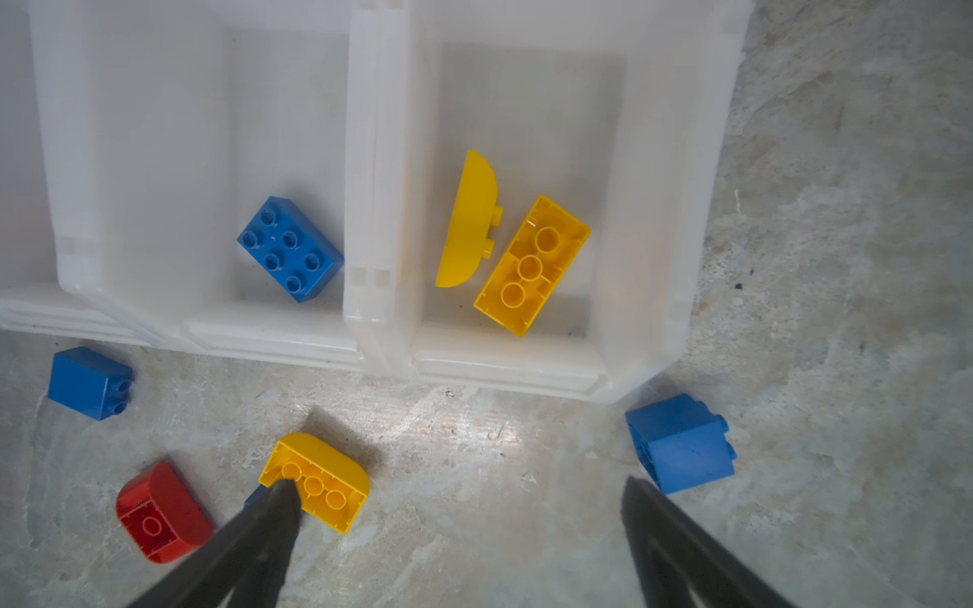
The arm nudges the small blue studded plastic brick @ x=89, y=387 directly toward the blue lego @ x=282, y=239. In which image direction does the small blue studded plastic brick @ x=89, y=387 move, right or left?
Right.
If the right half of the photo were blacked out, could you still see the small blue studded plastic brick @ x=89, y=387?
Yes.
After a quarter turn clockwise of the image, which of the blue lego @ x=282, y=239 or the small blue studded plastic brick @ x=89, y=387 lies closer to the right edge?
The blue lego.
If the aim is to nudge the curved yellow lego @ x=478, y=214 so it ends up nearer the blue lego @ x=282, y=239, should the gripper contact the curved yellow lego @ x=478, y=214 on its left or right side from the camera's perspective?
Right.
